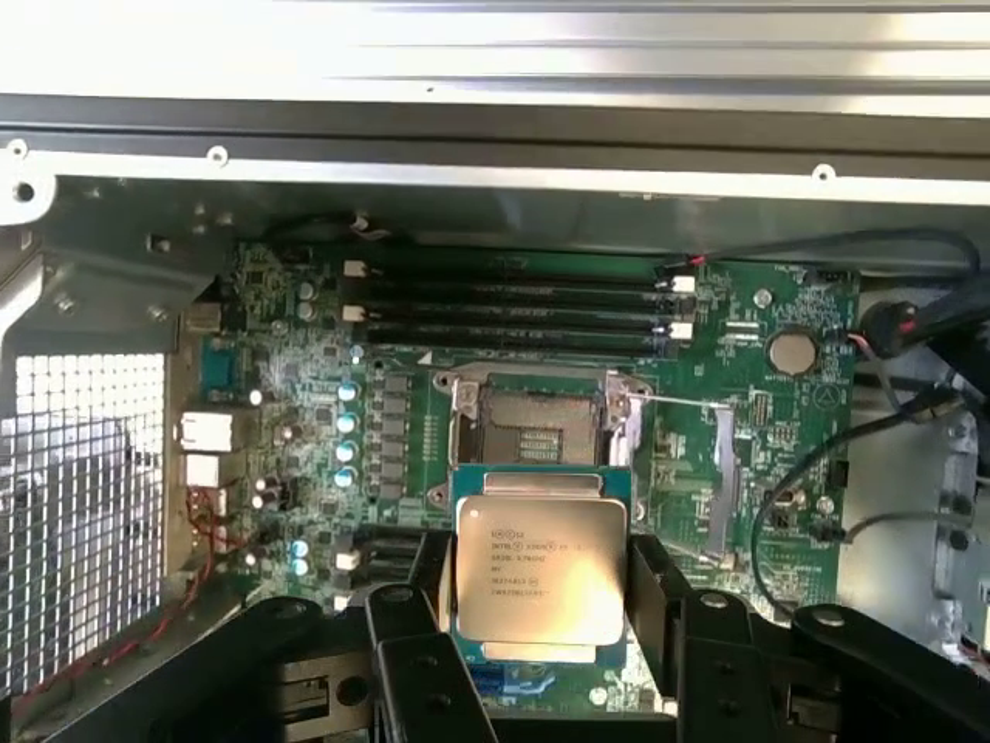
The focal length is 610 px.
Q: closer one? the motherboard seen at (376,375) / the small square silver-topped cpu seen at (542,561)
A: I'd say the small square silver-topped cpu.
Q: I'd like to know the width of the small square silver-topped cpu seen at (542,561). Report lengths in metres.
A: Best guess: 0.038 metres.
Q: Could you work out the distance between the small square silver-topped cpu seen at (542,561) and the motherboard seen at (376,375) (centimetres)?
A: Around 17.7 centimetres.
